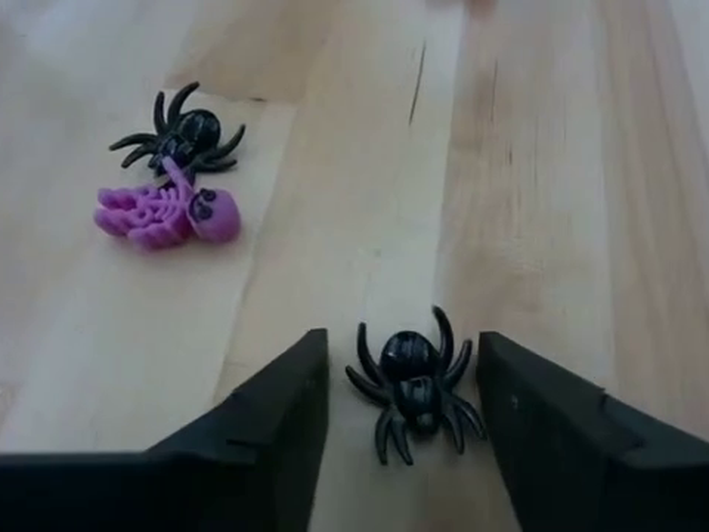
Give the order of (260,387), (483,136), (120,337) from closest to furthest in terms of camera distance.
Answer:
1. (260,387)
2. (120,337)
3. (483,136)

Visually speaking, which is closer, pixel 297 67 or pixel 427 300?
pixel 427 300

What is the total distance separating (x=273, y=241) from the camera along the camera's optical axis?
123 millimetres

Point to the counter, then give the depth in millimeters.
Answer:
(655,176), 131 millimeters

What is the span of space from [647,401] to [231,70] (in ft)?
0.48

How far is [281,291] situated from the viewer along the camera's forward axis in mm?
117

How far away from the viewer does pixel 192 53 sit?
0.499ft

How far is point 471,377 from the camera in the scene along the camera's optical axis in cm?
10.9

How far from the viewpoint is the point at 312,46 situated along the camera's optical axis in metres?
0.15

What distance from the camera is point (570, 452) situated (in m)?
0.07

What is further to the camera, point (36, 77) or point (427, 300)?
point (36, 77)

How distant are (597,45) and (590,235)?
0.237ft

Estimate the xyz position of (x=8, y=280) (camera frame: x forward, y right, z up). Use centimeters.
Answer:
(11.9, -8.6, -0.4)

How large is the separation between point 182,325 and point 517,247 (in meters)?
0.09

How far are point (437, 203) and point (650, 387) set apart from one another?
6.7cm

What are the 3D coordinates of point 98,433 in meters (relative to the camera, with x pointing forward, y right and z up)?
(0.104, -0.056, -0.036)

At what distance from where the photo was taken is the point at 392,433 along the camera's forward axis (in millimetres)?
102

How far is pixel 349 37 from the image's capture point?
155mm
